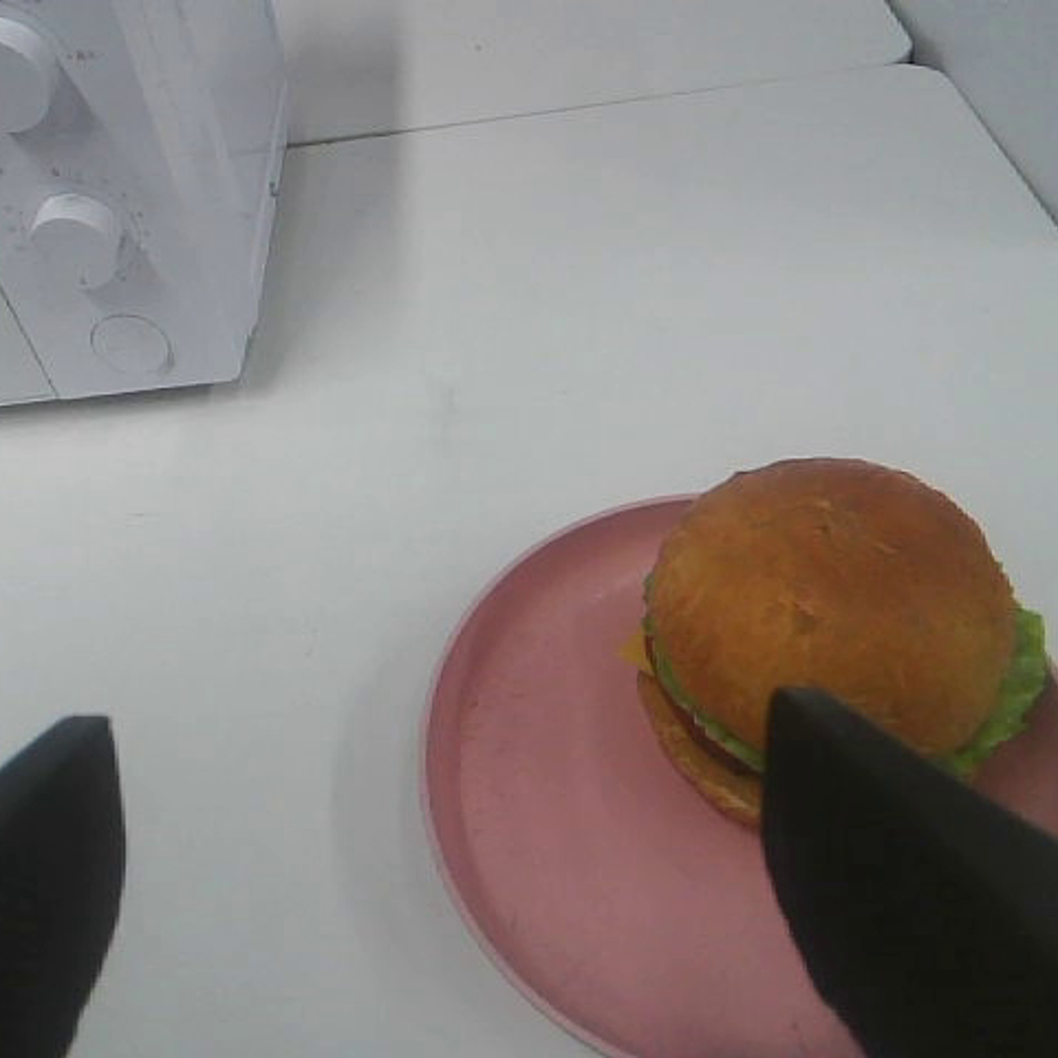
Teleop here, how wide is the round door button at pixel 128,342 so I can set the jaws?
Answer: Maybe 35 mm.
